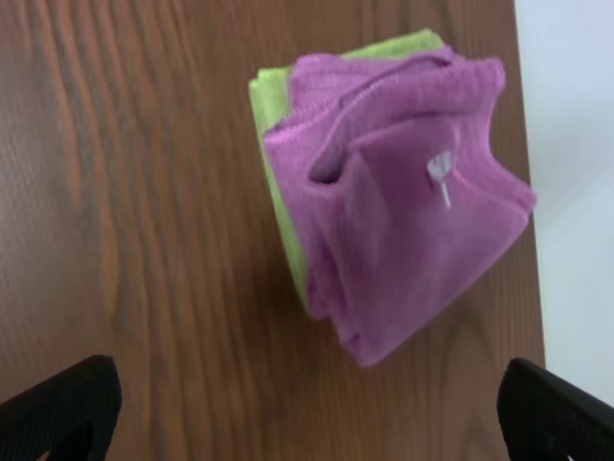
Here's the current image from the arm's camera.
real distance the point at (207,115) to the point at (413,301): 6.2 inches
the point at (77,261) depth from viewpoint: 8.5 inches
distance the point at (473,24) to the point at (502,200): 5.9 inches
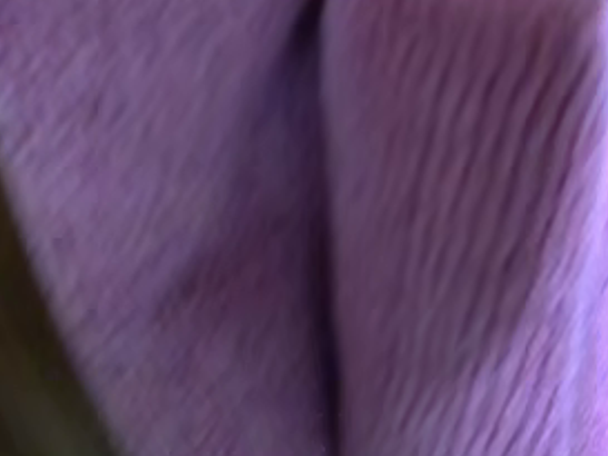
real distance the point at (321,394) to the point at (47,290): 1.4 inches
the point at (517,285) depth from viewpoint: 3.0 inches
distance the point at (283,390) to the point at (517,285): 1.4 inches
